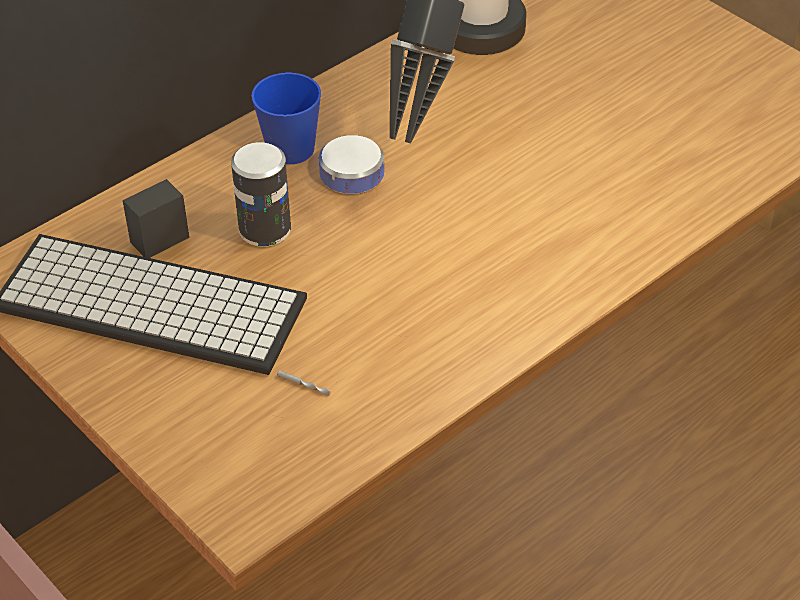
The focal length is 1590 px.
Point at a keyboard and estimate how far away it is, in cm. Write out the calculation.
Location: (152, 303)
Edges: (13, 272), (288, 334)
Apparent size = √((288 − 13)² + (334 − 272)²) = 282 px
Real size ≈ 35.7 cm
Distance from the camera = focal length × real size / apparent size = 1590 × 35.7 / 282 = 201.3 cm
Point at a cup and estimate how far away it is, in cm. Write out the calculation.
Location: (288, 113)
Edges: (258, 119), (317, 119)
Apparent size = 317 − 258 = 59 px
Real size ≈ 7.6 cm
Distance from the camera = focal length × real size / apparent size = 1590 × 7.6 / 59 = 204.8 cm
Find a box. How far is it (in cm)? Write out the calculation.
Location: (156, 218)
Edges: (128, 232), (184, 204)
Apparent size = √((184 − 128)² + (232 − 204)²) = 63 px
Real size ≈ 7.8 cm
Distance from the camera = focal length × real size / apparent size = 1590 × 7.8 / 63 = 196.9 cm
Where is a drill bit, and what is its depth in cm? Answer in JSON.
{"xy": [301, 381], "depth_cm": 182.6}
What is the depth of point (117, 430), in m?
1.788
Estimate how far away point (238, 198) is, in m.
1.946
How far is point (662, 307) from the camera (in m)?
3.189
